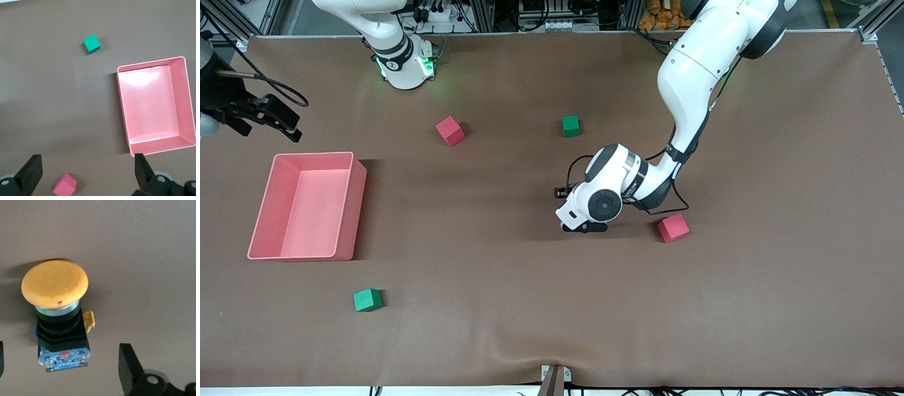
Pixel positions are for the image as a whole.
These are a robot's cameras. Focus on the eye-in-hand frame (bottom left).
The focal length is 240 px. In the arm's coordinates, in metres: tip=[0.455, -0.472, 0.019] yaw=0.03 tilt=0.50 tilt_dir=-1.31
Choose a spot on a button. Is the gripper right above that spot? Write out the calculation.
Button: pixel (54, 304)
Spot straight below the gripper: (61, 359)
Gap right in the picture ≈ -0.001 m
Gap up in the picture ≈ 0.060 m
Picture right, in the arm's axes = (cos(yaw), sin(yaw)) = (cos(0.03), sin(0.03)) = (1.000, 0.030)
Picture up, in the arm's axes = (-sin(yaw), cos(yaw)) = (-0.030, 1.000)
Move = gap right · picture right + gap up · picture up = -0.001 · (1.000, 0.030) + 0.060 · (-0.030, 1.000) = (-0.003, 0.060) m
Target = tip + move = (0.455, -0.472) + (-0.003, 0.060) = (0.452, -0.412) m
Length of the move = √((-0.003)² + 0.060²) = 0.060 m
Lined up (within 0.02 m)? 0.060 ≥ 0.02, so no
